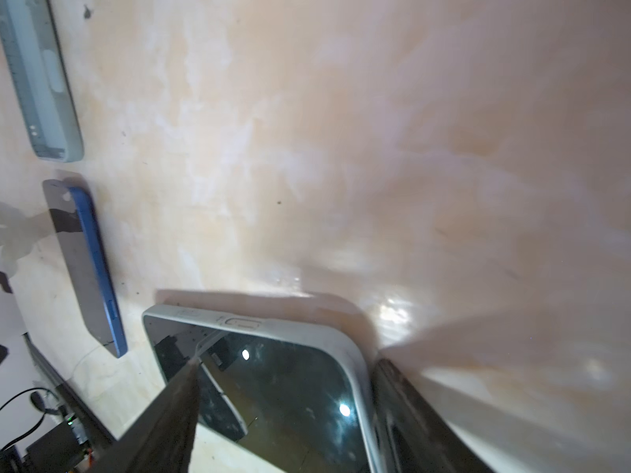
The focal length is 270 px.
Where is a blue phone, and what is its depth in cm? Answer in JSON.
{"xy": [69, 201], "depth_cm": 19.6}
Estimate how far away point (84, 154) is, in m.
0.186
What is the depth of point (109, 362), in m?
0.280
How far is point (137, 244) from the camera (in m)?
0.177
